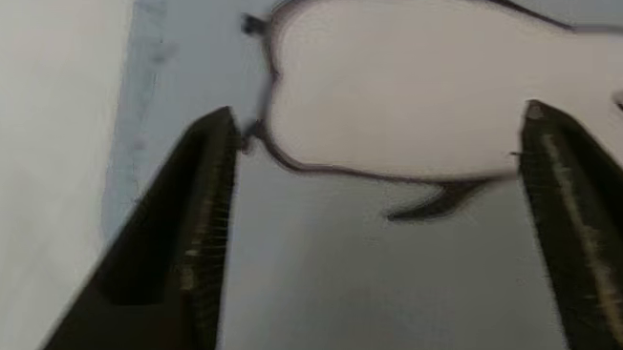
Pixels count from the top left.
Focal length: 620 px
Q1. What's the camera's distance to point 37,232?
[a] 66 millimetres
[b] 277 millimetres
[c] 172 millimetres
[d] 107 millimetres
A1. [b] 277 millimetres

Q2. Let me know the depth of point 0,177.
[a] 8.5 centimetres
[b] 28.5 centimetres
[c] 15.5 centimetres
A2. [b] 28.5 centimetres

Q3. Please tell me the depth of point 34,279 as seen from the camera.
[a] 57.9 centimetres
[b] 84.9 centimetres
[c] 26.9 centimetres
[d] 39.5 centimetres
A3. [c] 26.9 centimetres

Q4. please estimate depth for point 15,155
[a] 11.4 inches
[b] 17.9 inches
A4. [a] 11.4 inches

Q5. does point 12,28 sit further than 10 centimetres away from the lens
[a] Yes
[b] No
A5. [a] Yes

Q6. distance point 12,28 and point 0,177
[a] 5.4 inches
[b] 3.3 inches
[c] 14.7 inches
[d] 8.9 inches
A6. [b] 3.3 inches

